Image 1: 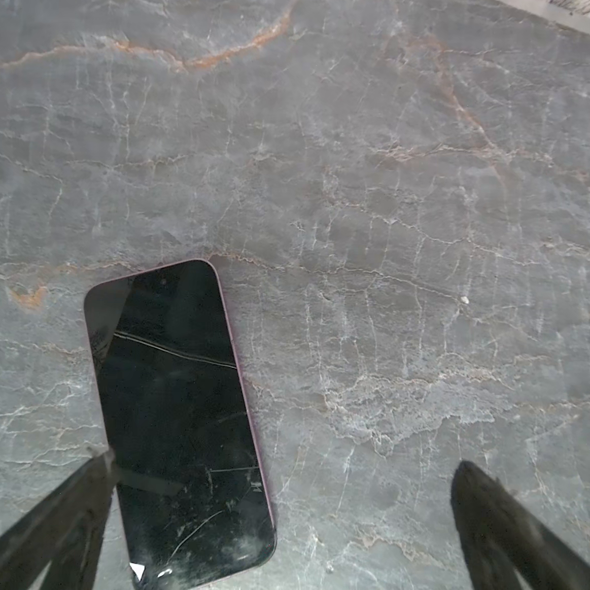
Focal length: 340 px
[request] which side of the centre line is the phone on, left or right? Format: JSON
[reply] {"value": "left"}
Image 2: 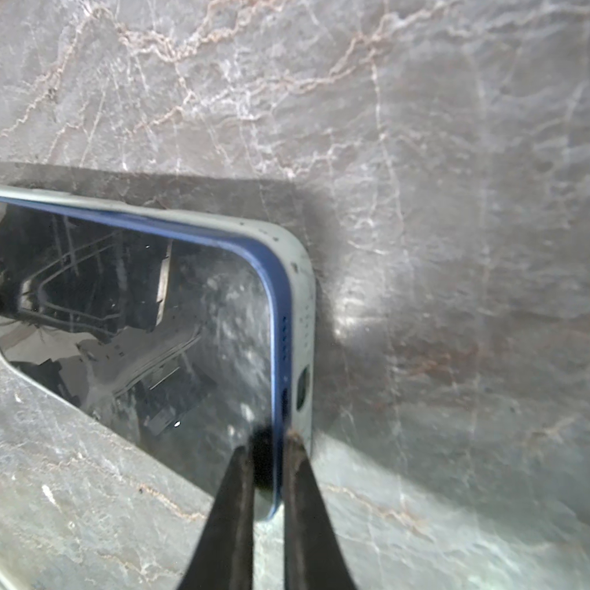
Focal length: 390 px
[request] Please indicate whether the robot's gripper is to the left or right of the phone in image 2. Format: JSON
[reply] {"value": "right"}
